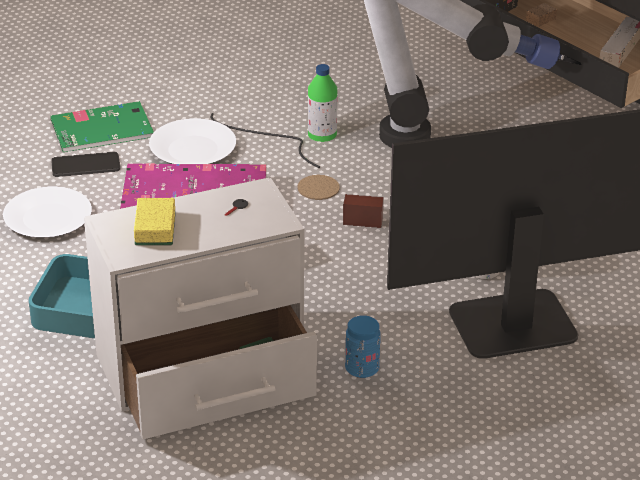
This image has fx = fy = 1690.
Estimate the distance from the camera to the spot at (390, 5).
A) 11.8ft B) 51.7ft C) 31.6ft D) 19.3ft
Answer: A
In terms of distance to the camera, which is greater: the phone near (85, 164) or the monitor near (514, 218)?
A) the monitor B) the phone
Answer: B
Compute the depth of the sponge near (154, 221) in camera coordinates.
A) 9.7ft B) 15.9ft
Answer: A
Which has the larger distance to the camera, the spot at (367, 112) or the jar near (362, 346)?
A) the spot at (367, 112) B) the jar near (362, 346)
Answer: A
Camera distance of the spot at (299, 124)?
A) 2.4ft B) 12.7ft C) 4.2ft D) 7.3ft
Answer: B
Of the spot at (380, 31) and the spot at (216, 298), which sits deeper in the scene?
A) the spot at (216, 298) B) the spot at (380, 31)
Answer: B
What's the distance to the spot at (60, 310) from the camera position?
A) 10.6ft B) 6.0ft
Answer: A
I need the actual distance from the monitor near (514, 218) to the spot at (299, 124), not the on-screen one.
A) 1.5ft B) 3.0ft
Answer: B
